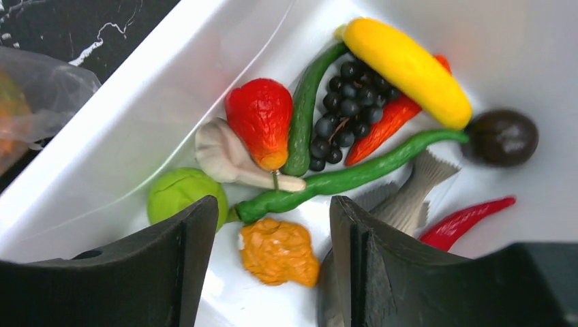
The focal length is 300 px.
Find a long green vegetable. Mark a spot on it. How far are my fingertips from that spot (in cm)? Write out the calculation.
Where the fingertips would meet: pixel (272, 200), depth ≈ 14.9 cm
Long green vegetable: pixel (330, 183), depth ≈ 28.0 cm
Forward = object depth - fingertip depth = 28.0 - 14.9 = 13.1 cm
Right of the fingertips ≈ 4.7 cm
Down from the fingertips ≈ -0.1 cm
Total distance = √(forward² + right² + down²) = √(13.1² + 4.7² + (-0.1)²) = 13.9 cm
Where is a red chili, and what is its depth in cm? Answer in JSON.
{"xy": [442, 235], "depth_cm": 29.1}
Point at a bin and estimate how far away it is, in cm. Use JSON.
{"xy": [223, 42], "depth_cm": 18.8}
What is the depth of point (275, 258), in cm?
26.9
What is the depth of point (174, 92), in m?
0.177
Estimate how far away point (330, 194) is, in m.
0.286
